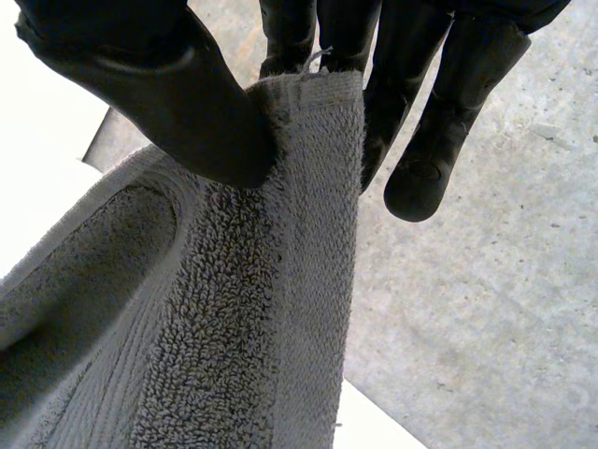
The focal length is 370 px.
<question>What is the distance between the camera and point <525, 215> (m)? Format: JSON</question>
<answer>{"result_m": 0.621}</answer>
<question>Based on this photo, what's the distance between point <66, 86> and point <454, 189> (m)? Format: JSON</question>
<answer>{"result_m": 0.862}</answer>
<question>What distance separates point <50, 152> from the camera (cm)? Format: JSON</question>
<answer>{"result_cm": 87.0}</answer>
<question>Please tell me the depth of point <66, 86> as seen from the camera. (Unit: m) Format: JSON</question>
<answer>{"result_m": 0.830}</answer>
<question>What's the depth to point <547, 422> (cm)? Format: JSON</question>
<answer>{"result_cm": 59.6}</answer>
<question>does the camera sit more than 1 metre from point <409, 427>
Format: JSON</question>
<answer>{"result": false}</answer>
